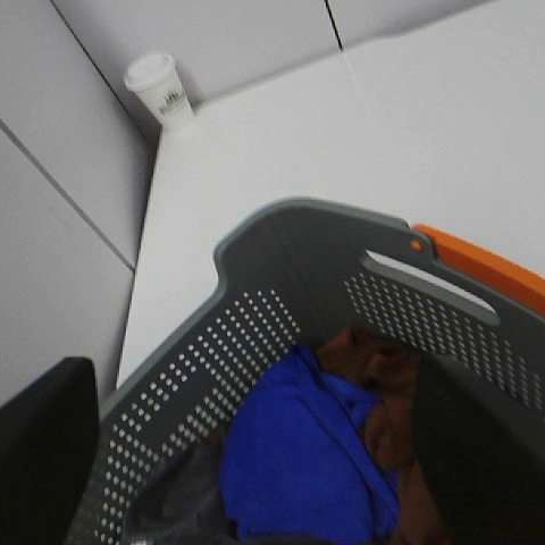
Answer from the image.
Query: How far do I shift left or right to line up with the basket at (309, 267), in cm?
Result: Right 5.3 cm.
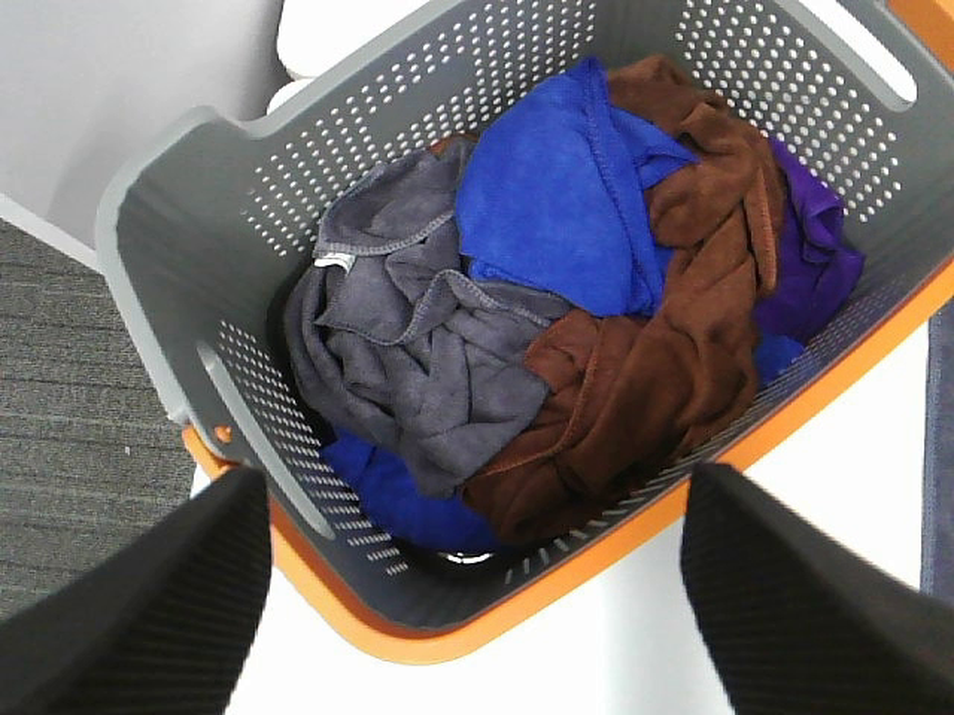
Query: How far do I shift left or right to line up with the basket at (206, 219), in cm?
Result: Left 13.6 cm.
